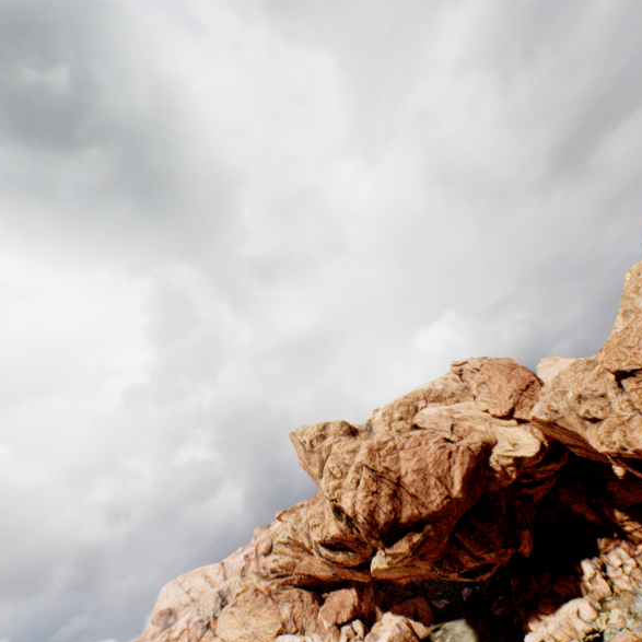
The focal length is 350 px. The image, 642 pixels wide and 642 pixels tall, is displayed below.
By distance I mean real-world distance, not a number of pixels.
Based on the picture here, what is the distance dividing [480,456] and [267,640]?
2619 inches

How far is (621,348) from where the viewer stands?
100ft

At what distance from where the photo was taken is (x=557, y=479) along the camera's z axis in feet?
196

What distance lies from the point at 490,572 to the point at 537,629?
8066 millimetres

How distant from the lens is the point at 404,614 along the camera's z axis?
6846 centimetres

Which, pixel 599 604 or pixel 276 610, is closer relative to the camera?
pixel 599 604

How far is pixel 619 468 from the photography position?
5443 cm

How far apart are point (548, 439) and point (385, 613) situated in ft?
174

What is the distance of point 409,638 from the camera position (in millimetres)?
62360

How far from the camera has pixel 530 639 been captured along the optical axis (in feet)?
155

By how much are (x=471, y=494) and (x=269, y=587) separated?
57.4m

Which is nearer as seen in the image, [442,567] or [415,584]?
[442,567]

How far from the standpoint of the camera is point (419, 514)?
45987 millimetres

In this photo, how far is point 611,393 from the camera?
32107 millimetres

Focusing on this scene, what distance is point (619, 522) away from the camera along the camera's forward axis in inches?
2068

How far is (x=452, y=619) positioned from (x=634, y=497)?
40246 millimetres

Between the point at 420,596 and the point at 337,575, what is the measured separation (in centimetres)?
1901

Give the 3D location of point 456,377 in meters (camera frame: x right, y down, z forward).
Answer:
(30.18, 12.96, 76.91)

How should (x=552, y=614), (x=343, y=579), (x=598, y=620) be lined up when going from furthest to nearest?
(x=343, y=579) → (x=552, y=614) → (x=598, y=620)

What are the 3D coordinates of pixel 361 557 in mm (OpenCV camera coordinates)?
(7942, 46027, 66271)

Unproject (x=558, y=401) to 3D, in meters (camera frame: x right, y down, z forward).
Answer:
(28.91, 10.03, 41.97)

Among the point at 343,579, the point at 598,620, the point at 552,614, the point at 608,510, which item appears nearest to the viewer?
the point at 598,620

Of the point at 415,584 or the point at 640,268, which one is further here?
the point at 415,584
